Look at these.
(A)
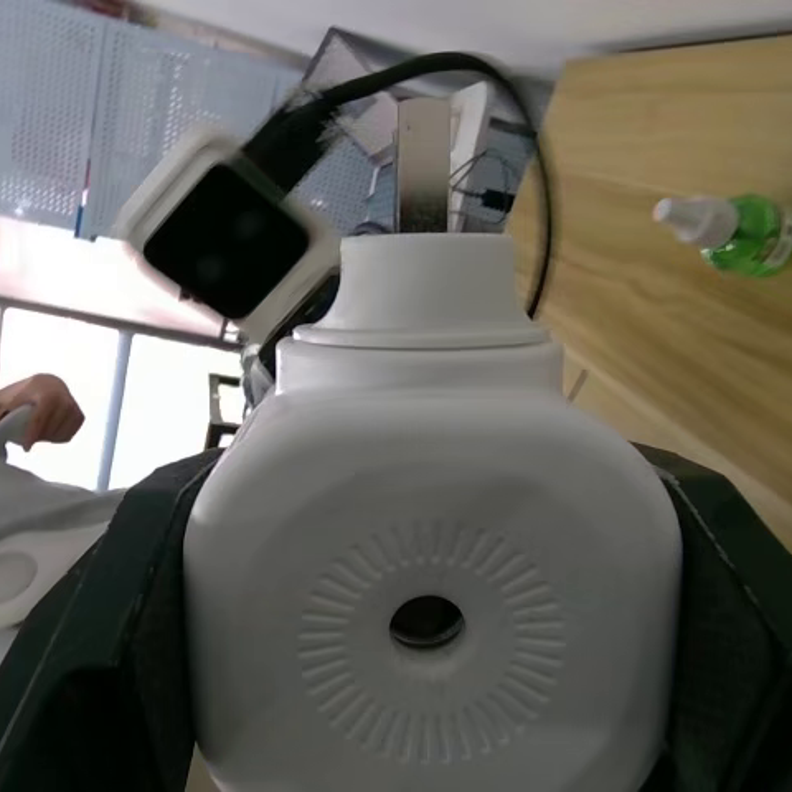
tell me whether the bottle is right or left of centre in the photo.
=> right
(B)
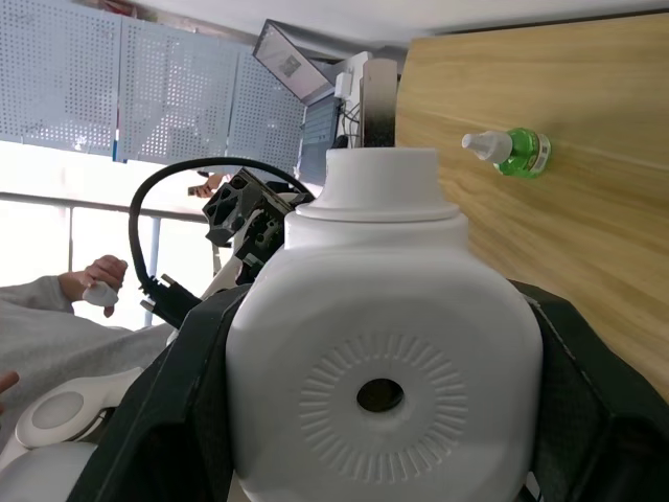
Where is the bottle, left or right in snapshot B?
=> right
